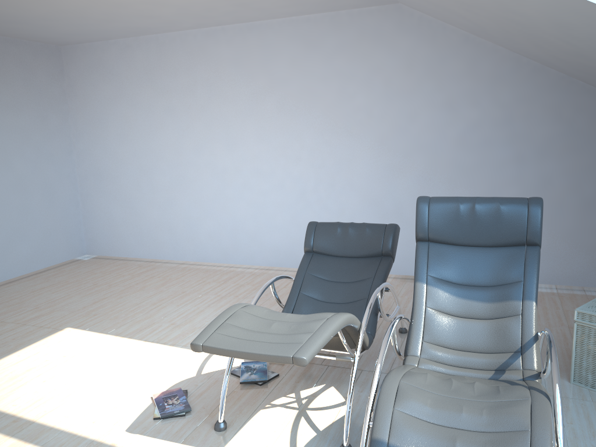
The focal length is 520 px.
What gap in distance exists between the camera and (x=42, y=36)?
6283 millimetres

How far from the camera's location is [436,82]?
17.5ft

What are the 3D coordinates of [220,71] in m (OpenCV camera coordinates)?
(-0.93, -1.82, 6.18)

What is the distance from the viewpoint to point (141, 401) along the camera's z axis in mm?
3374

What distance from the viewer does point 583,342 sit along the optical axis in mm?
3280

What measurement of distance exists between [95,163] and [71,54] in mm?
1473

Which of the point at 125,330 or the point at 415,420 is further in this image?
the point at 125,330

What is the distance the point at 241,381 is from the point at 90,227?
186 inches

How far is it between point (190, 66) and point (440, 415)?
5321 millimetres

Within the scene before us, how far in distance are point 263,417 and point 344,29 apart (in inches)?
163

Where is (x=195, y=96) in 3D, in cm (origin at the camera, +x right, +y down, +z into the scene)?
(-127, -156, 637)

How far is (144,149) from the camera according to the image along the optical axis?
6786 mm

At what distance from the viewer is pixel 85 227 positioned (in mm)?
7396

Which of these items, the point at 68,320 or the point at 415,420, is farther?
the point at 68,320

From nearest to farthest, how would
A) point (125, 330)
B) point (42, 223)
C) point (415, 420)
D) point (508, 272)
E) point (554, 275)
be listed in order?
point (415, 420), point (508, 272), point (125, 330), point (554, 275), point (42, 223)

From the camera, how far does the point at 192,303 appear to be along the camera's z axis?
527 centimetres

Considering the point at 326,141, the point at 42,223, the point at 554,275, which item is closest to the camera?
the point at 554,275

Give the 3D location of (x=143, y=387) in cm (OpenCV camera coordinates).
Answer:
(-107, 113, 356)

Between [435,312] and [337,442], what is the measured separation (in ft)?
2.99

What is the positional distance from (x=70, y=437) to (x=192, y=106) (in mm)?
4346

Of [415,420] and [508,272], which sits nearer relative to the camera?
[415,420]

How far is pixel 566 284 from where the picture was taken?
5218mm

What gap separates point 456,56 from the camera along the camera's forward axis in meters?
5.21
